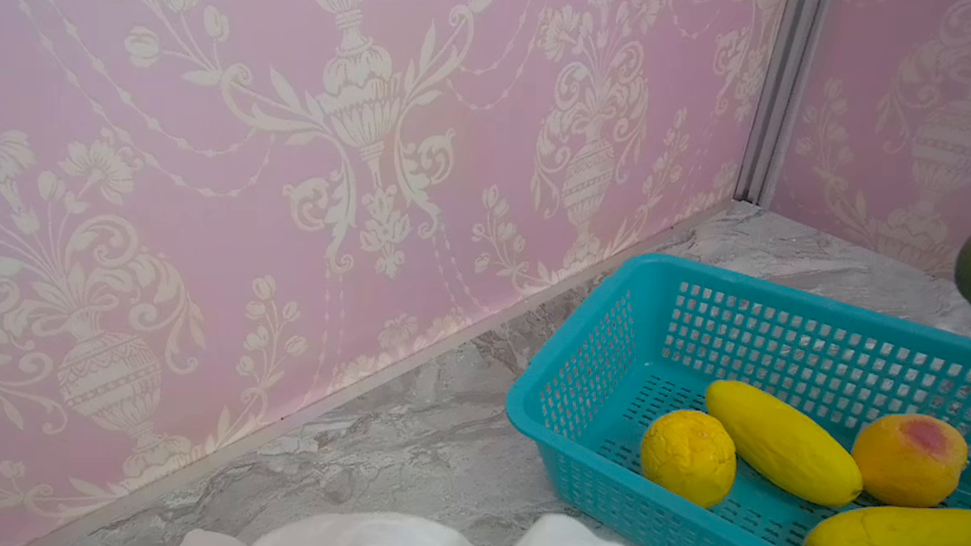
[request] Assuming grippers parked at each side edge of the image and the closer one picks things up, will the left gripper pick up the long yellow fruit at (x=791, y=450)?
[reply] no
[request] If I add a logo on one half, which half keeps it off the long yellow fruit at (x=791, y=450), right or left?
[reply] left
